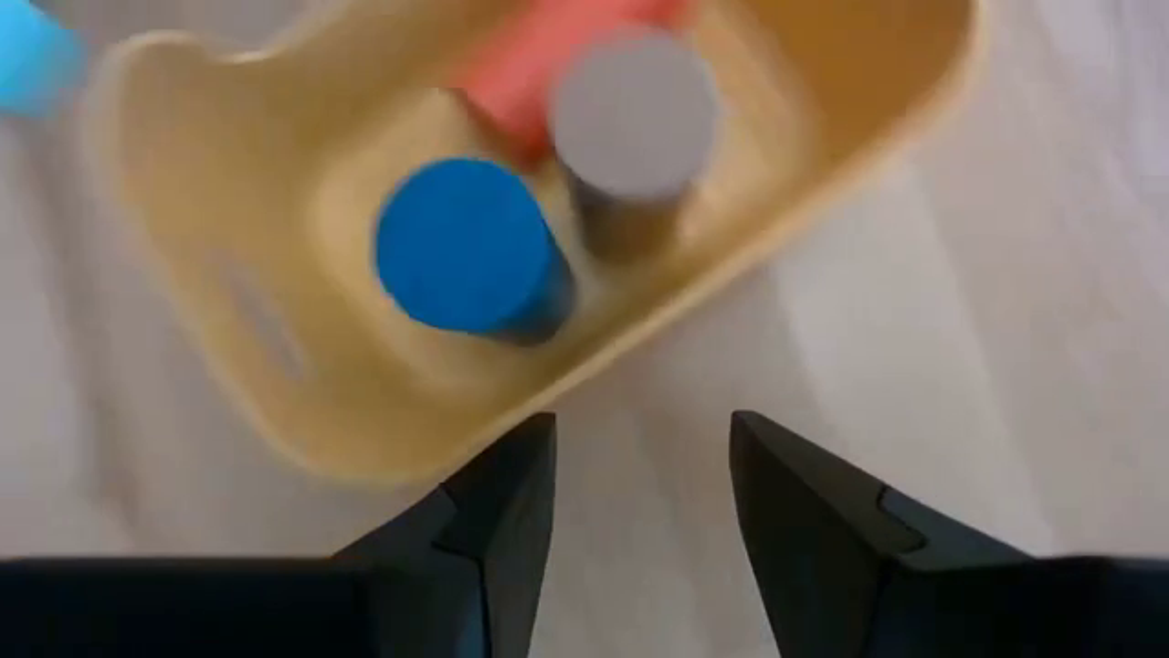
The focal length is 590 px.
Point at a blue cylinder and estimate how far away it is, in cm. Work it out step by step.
Location: (472, 265)
Opposite edges: (463, 331), (494, 164)
Size in the image = √((494 − 463)² + (331 − 164)²) = 170 px
Real size ≈ 2.8 cm
Depth = focal length × real size / size in the image = 590 × 2.8 / 170 = 9.7 cm
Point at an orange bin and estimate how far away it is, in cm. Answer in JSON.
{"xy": [258, 145], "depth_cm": 14.2}
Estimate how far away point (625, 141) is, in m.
0.098
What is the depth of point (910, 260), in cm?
15.7
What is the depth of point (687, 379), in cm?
15.8
